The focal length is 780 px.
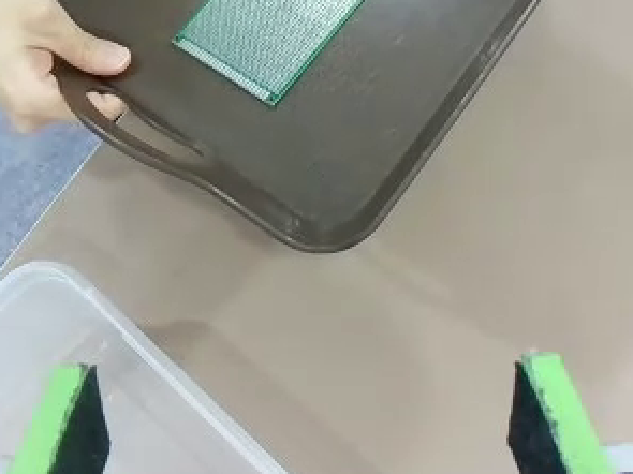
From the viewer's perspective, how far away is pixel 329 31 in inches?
17.92

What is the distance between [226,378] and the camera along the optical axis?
533mm

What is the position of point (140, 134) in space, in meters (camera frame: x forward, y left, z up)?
(0.482, 0.112, 0.064)

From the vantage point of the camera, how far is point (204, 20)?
475mm

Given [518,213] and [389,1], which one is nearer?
[389,1]

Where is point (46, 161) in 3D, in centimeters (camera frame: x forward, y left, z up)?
(155.4, 56.6, 14.8)

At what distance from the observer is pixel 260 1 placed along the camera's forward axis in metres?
0.470

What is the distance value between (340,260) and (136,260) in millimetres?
150

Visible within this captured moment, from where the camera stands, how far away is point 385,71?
443mm

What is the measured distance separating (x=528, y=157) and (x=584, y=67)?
9.0cm

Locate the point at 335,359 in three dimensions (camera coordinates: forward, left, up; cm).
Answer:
(52.8, -1.3, -8.4)

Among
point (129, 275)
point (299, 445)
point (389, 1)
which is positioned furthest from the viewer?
point (129, 275)

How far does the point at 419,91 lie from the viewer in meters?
0.436

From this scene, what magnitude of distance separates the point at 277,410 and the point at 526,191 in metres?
0.233

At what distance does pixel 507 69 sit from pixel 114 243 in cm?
32.6

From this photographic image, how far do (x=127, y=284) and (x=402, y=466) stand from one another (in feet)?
0.771

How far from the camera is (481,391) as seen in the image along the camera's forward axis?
0.512 meters

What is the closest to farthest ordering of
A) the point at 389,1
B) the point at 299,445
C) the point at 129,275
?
the point at 389,1 → the point at 299,445 → the point at 129,275

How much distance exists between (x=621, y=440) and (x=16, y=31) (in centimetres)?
46.6

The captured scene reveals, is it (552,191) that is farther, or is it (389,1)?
(552,191)

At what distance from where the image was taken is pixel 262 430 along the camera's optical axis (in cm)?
52.1

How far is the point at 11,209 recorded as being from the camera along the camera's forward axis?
60.25 inches

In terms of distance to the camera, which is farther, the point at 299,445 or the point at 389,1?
the point at 299,445
